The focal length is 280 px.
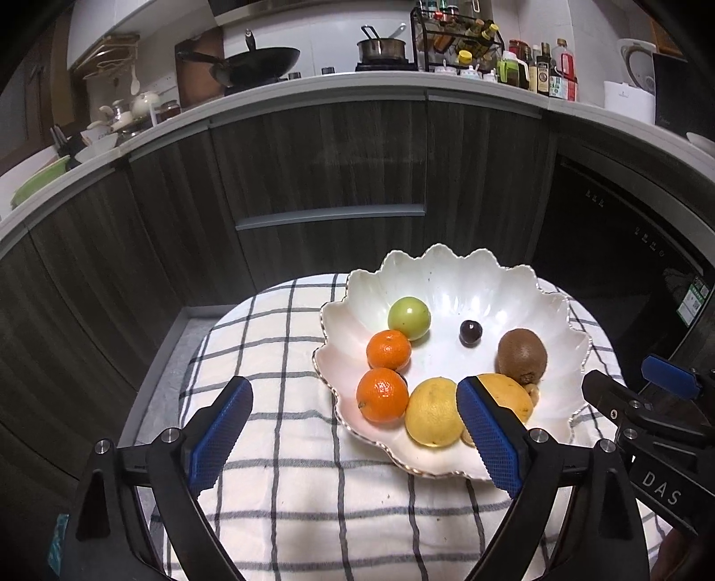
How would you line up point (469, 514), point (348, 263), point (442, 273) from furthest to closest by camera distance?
1. point (348, 263)
2. point (442, 273)
3. point (469, 514)

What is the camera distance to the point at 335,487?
20.5 cm

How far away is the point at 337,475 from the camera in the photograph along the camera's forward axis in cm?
21.4

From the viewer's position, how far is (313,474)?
0.706 ft

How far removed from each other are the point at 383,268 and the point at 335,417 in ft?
0.602

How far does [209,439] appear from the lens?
6.8 centimetres

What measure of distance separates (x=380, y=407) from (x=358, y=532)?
116mm

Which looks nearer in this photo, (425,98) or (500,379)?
(500,379)

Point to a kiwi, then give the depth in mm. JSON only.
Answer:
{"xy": [522, 355], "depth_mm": 229}

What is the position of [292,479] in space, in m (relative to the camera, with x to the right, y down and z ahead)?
(-0.057, 0.161, 0.212)

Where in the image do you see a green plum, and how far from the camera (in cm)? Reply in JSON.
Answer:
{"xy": [409, 318], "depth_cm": 29.0}

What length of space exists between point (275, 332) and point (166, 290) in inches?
34.62

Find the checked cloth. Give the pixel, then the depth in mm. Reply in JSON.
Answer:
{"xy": [277, 358], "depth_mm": 322}

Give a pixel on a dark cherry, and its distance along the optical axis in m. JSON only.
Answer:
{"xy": [470, 332], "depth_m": 0.292}

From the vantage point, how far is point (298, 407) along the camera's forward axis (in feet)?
0.887

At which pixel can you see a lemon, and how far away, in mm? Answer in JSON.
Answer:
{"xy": [432, 418], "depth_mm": 197}

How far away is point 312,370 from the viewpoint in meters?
0.306

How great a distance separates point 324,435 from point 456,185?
2.409ft

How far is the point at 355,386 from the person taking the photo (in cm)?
26.0

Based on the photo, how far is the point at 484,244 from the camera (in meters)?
0.831

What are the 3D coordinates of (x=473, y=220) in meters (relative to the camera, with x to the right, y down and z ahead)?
(0.371, -0.262, 0.775)

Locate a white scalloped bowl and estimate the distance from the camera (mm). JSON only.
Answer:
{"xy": [456, 286], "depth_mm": 351}

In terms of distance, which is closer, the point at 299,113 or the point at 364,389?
the point at 364,389
